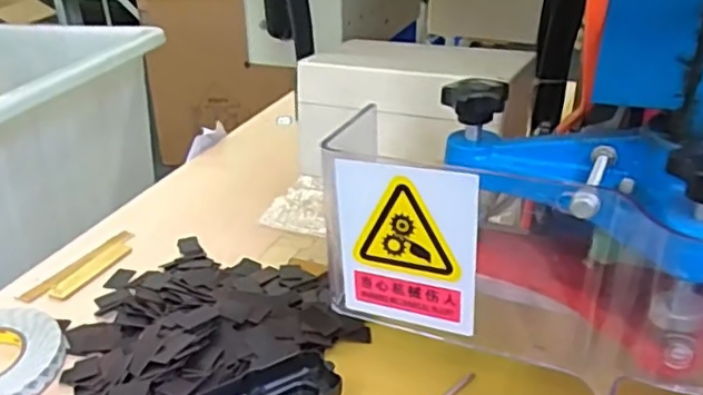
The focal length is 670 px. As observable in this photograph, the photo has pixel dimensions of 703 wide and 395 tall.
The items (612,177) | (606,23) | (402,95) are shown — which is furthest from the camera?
(402,95)

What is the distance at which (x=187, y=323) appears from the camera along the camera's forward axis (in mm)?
543

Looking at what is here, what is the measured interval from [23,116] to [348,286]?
3.882 feet

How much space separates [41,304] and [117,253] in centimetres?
10.4

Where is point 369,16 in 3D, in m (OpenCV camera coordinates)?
(0.016, -0.174, 0.672)

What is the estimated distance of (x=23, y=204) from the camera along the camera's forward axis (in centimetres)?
142.7

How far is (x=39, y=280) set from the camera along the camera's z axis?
693 millimetres

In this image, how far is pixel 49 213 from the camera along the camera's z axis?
1.52 metres

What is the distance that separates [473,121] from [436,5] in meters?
0.54

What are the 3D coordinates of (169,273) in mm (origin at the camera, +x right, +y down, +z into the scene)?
(-188, 78, 671)

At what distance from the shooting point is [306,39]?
0.55 metres

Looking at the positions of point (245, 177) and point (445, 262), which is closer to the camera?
point (445, 262)

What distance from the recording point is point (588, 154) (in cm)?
37.2

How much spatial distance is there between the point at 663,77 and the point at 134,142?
1590 mm

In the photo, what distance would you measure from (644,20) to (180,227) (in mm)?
586

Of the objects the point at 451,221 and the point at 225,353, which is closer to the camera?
the point at 451,221

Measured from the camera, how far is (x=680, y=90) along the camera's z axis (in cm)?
32.5

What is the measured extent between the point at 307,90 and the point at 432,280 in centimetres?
20.9

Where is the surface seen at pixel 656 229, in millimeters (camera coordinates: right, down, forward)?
(129, 15, 296)

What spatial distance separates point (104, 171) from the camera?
165.2 cm

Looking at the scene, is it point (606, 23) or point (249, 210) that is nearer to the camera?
point (606, 23)

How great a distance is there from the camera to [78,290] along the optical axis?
670mm

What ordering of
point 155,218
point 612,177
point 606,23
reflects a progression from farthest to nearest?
1. point 155,218
2. point 612,177
3. point 606,23
